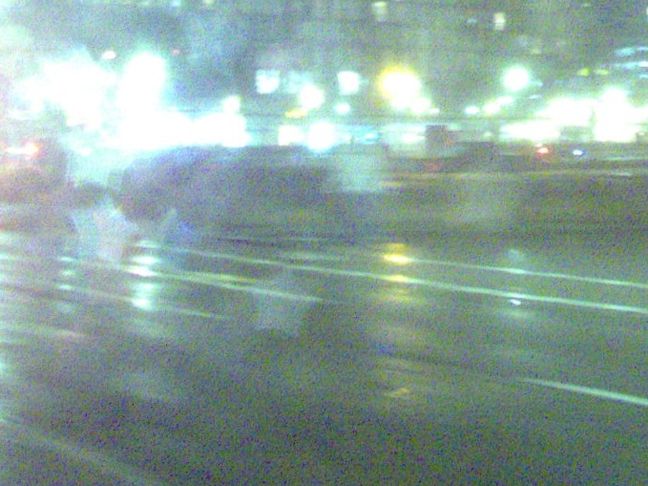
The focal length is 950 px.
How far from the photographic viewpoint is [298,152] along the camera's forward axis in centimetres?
4377

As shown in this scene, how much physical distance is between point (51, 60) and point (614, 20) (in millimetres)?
57128

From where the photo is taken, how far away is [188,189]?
699 inches

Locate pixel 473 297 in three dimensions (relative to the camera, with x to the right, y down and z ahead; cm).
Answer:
(144, 50, 1005)

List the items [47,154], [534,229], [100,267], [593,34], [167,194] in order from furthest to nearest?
[593,34] → [47,154] → [167,194] → [534,229] → [100,267]

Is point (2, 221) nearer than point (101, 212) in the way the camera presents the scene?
Yes

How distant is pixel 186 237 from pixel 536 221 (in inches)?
260

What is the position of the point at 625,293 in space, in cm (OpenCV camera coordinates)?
(303, 46, 1064)

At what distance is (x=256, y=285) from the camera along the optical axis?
10.5 metres

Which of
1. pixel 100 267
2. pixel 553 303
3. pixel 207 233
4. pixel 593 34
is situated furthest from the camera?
pixel 593 34

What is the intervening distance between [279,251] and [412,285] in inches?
140

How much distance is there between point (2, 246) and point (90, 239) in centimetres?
163

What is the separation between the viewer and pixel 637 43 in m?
69.8

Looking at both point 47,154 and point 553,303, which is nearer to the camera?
point 553,303

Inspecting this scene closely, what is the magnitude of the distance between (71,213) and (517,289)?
11052mm

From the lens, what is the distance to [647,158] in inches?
2292

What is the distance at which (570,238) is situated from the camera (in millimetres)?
17707

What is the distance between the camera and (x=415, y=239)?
54.2 feet

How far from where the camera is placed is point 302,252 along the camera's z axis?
1395cm

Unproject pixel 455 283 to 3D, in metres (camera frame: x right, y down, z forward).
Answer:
(1.40, 0.41, 11.05)

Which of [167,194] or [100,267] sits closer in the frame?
[100,267]

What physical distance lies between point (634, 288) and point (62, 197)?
1233 centimetres

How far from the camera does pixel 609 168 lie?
2155 inches
